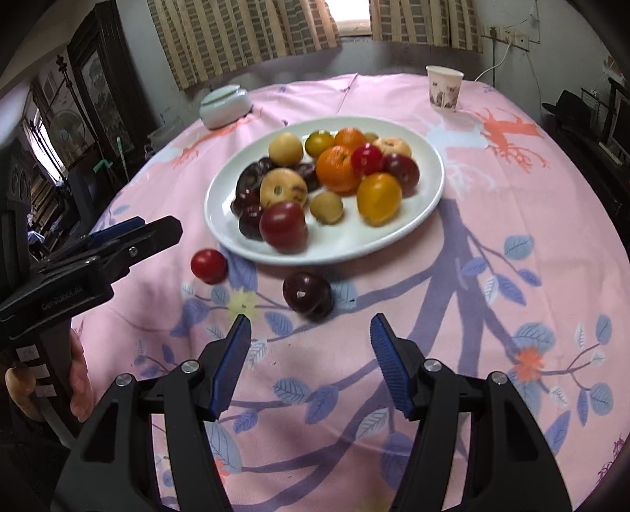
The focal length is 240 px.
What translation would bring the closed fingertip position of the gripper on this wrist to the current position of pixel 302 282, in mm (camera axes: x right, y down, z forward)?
(-8, -20, 31)

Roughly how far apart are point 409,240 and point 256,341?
0.148 metres

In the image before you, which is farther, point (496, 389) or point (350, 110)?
point (350, 110)

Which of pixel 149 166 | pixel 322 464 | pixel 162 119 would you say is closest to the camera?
pixel 322 464

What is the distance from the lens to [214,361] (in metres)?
0.081

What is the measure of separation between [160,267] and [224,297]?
0.109 m

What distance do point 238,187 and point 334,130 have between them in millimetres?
162

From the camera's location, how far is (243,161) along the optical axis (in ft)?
0.971

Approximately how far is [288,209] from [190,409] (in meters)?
0.154

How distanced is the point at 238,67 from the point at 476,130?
1.179 meters

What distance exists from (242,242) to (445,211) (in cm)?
19.5

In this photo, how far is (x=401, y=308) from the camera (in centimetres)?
16.3

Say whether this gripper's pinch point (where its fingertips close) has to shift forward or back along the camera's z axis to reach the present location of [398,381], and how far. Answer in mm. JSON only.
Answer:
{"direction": "back", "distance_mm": 52}

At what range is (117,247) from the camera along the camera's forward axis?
0.096m

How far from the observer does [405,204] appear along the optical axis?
21.0 centimetres

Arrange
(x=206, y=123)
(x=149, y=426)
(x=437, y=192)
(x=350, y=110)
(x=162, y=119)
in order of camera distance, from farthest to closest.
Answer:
(x=162, y=119)
(x=206, y=123)
(x=350, y=110)
(x=437, y=192)
(x=149, y=426)

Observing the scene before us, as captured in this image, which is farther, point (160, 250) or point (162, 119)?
point (162, 119)

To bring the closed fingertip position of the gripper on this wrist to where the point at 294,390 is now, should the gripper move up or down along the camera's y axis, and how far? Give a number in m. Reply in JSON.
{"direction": "down", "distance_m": 0.051}

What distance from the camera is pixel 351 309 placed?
171 millimetres

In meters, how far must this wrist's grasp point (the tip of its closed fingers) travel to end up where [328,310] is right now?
0.043

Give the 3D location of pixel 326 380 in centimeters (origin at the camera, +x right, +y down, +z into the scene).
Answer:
(0.9, 8.0, 14.3)

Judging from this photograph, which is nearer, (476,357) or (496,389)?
(496,389)

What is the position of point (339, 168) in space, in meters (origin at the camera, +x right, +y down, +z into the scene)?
(0.025, -0.083, 0.214)

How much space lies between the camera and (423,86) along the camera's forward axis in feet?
1.419

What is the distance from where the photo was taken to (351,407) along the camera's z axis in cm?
12.9

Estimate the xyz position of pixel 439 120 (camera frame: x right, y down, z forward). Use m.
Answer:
(0.215, -0.231, 0.319)

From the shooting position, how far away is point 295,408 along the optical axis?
0.439 feet
